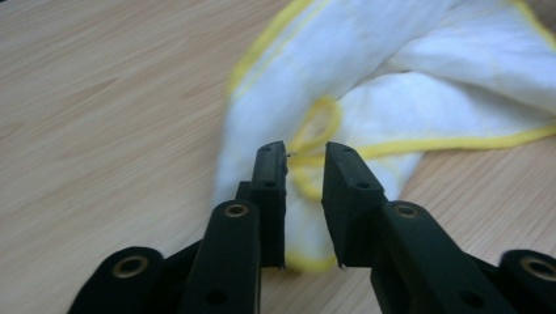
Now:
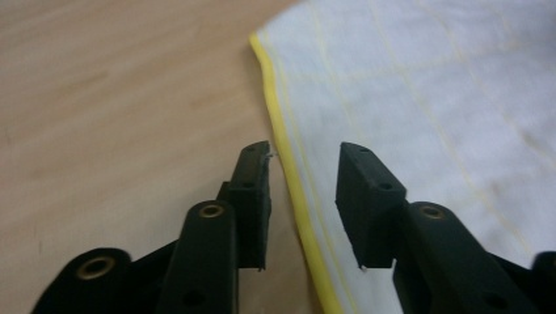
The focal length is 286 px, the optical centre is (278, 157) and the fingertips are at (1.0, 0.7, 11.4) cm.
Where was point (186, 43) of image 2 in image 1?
[179, 51]
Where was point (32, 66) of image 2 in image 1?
[58, 77]
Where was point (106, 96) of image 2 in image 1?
[116, 96]
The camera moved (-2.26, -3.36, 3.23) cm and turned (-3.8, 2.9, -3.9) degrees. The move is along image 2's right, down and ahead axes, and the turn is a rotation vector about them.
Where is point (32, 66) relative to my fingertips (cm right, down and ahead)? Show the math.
Match in image 1: (58, 77)
Lens distortion: small
With the camera's turn undone = (58, 77) rotated by (3.8, -2.9, 3.9) degrees = (35, 36)
Parallax in y = 36 - 66 = -30 px
Pixels from centre = 36 - 157 = -121 px
Depth = (focal length * move down - pixels from centre * move ahead) / parallax = (286 * (-3.36) - (-121) * 3.23) / (-30) = (-960.96 - (-390.83)) / (-30) = -570.13 / (-30) = 19.0 cm
Right of the camera: about -16.5 cm
Down from the camera: about -6.2 cm
From the fingertips = (right, down, depth) - fingertips = (-16.5, -6.2, 19.0) - (1.0, 0.7, 11.4) = (-17.5, -6.9, 7.6) cm
Would closing now pinch that exact spot? no
